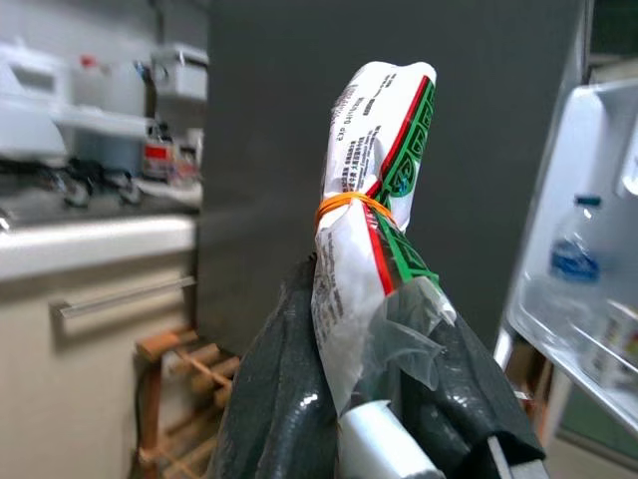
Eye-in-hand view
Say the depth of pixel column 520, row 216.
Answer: 34.0 centimeters
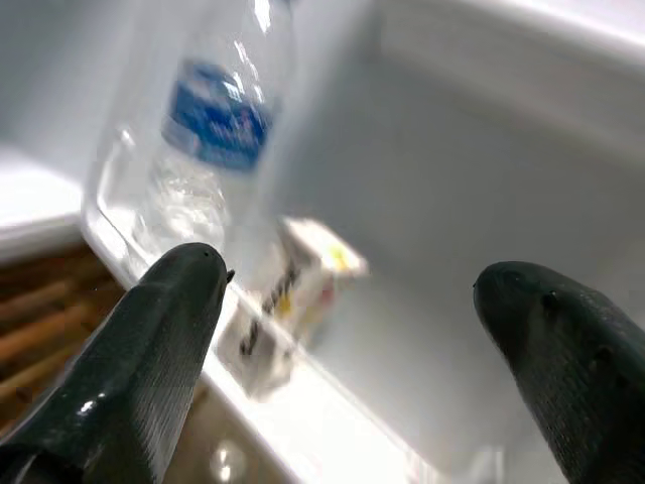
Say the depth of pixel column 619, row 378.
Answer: 6.1 centimeters
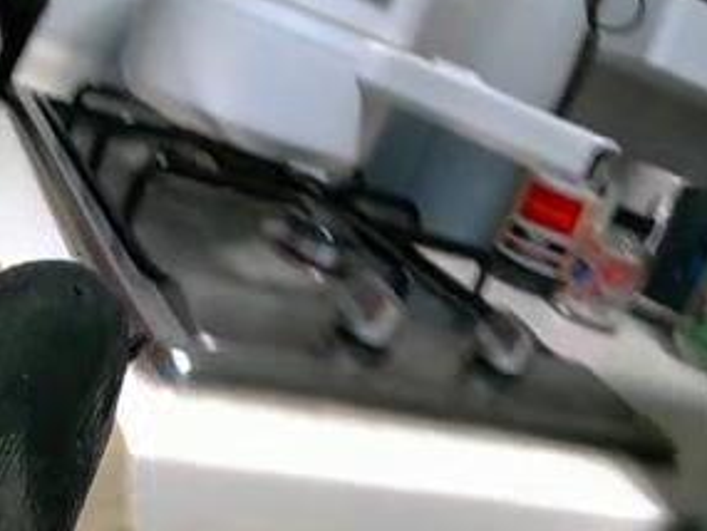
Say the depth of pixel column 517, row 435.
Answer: 45.0 centimeters
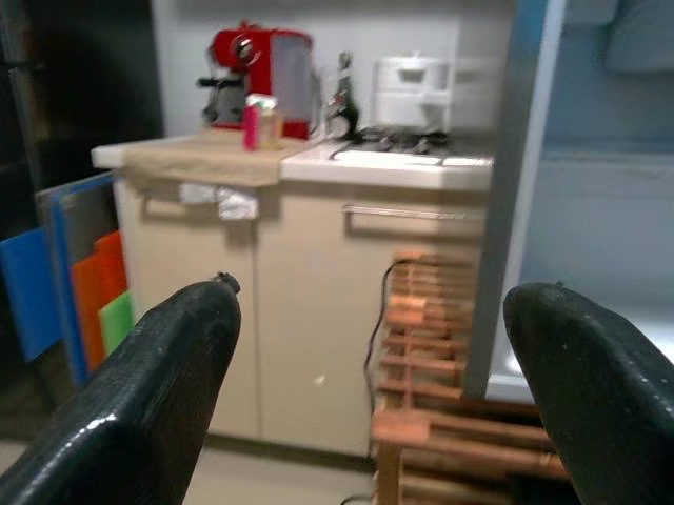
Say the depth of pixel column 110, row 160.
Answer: 87.8 centimeters
